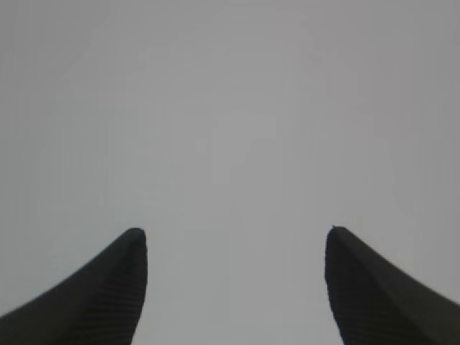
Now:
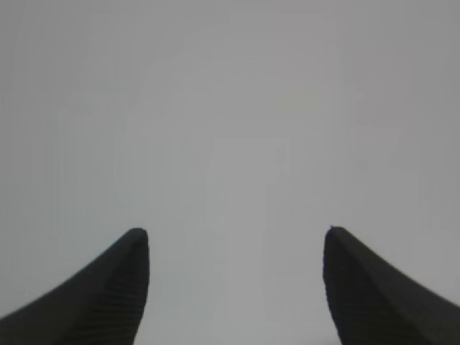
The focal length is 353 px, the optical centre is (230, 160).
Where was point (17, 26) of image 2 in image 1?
out of view
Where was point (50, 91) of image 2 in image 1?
out of view
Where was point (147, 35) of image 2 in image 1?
out of view
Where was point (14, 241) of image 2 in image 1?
out of view
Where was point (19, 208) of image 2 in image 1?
out of view
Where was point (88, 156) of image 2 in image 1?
out of view
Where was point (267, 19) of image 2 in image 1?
out of view
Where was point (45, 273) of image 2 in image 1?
out of view
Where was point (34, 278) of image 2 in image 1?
out of view
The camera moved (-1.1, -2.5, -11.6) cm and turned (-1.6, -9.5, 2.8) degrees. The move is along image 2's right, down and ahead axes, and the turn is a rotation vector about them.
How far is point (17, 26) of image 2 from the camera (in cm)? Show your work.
In image 1: out of view, so can't triangulate
Estimated depth ~ 62.2 cm
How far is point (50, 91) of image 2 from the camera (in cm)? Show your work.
In image 1: out of view, so can't triangulate
Estimated depth ~ 63.2 cm
